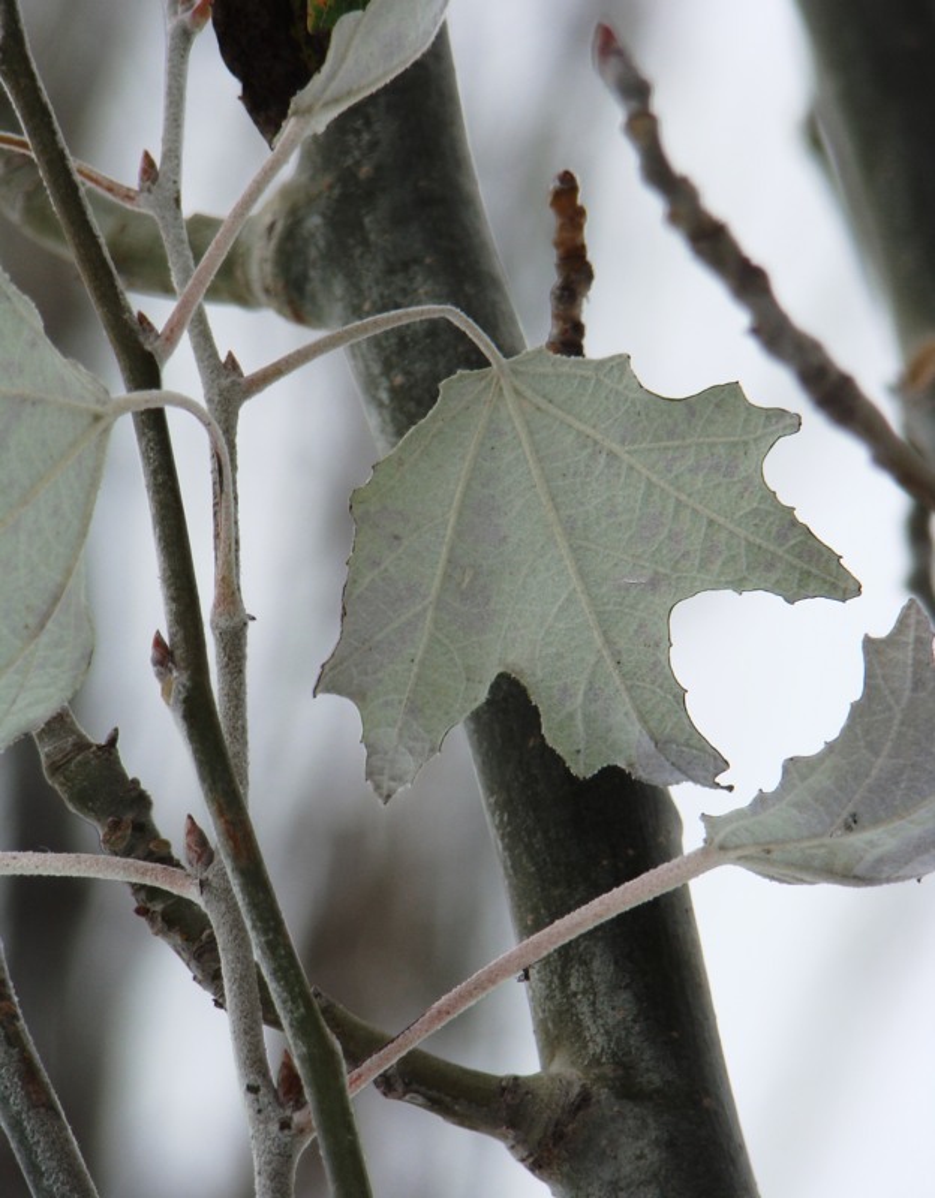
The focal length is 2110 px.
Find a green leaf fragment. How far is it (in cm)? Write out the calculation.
Position in the image: (558, 560)
Opposite edges: (319, 686), (796, 426)
Span in the image = sqrt((796 - 319)^2 + (686 - 426)^2) = 543 px
Real span: about 7.1 cm
Distance from the camera = focal length * real span / span in the image = 2110 * 7.1 / 543 = 27.6 cm
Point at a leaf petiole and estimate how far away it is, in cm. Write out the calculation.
Position in the image: (363, 334)
Opposite edges: (243, 379), (471, 319)
Span in the image = sqrt((471 - 243)^2 + (379 - 319)^2) = 236 px
Real span: about 3.0 cm
Distance from the camera = focal length * real span / span in the image = 2110 * 3.0 / 236 = 26.8 cm
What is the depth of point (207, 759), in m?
0.223
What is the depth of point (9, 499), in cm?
24.0
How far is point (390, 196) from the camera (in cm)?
34.4
